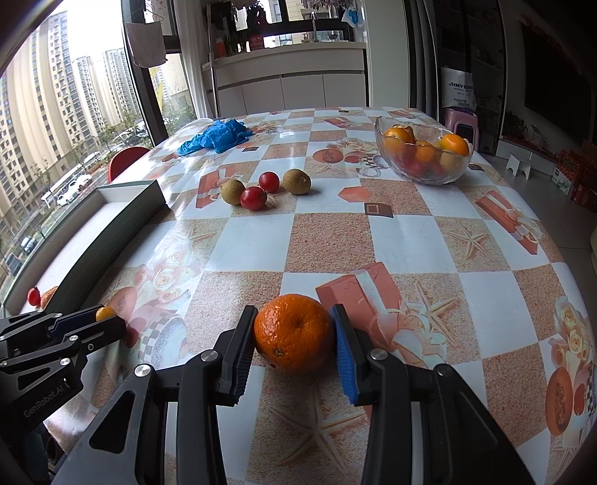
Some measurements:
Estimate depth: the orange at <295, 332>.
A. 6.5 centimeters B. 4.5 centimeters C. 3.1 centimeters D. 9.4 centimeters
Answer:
D
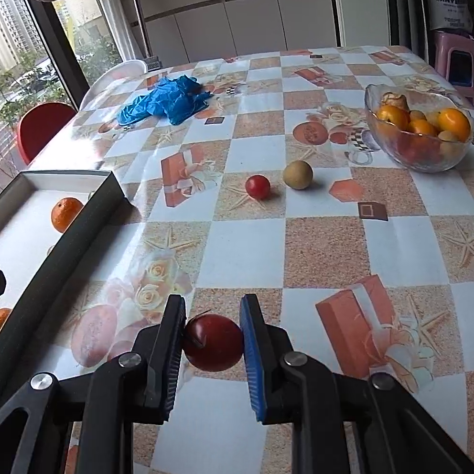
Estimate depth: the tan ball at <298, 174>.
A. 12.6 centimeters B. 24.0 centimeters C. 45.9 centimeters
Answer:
B
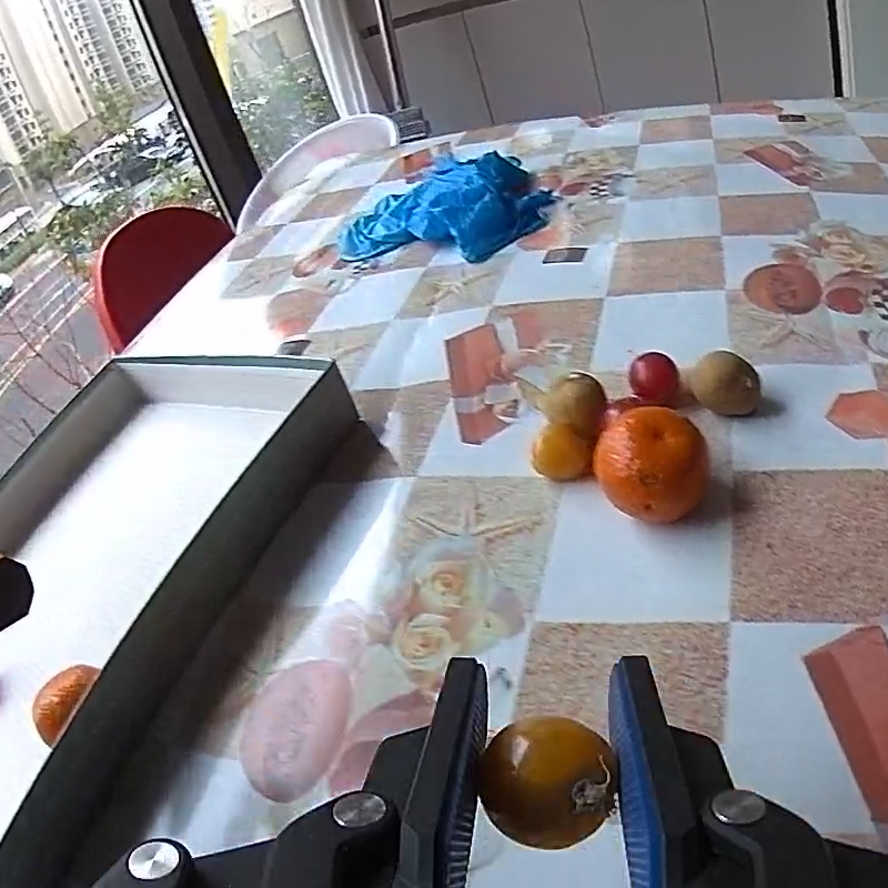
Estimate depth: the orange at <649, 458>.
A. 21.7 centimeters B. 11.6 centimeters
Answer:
A
